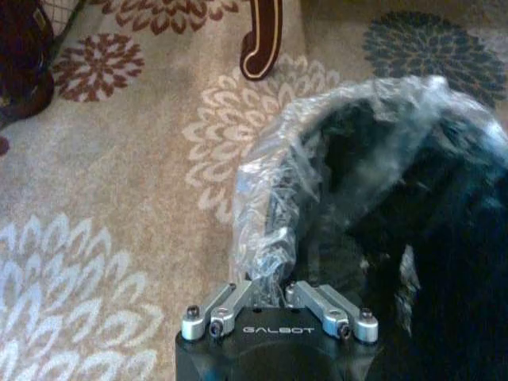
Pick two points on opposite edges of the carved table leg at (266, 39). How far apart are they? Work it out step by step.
True span ≈ 8.3 cm
Opposite edges: (245, 36), (280, 42)
Apparent span = sqrt((280 - 245)^2 + (42 - 36)^2) = 36 px
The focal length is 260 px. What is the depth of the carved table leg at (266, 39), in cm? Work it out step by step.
Depth = focal length * true span / apparent span = 260 * 8.3 / 36 = 59.9 cm
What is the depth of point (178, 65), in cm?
67.2
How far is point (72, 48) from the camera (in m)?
0.69
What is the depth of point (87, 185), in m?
0.50
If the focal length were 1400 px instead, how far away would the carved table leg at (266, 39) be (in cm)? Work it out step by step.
Depth = focal length * true span / apparent span = 1400 * 8.3 / 36 = 322.8 cm
